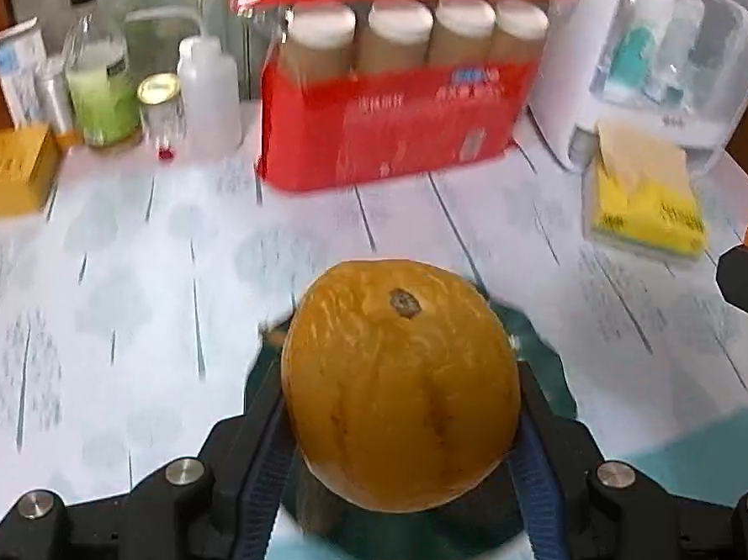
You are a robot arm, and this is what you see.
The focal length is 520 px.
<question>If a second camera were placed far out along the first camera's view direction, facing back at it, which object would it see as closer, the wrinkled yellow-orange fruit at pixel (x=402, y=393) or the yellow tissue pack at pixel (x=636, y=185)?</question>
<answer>the yellow tissue pack</answer>
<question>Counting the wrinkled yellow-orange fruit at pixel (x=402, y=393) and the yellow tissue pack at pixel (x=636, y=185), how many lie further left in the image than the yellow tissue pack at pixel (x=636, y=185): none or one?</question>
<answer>one</answer>
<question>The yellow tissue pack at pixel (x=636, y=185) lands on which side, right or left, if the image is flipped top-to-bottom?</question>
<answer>right</answer>
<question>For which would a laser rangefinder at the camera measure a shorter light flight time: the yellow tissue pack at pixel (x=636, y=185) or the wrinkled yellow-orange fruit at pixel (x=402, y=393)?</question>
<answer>the wrinkled yellow-orange fruit</answer>
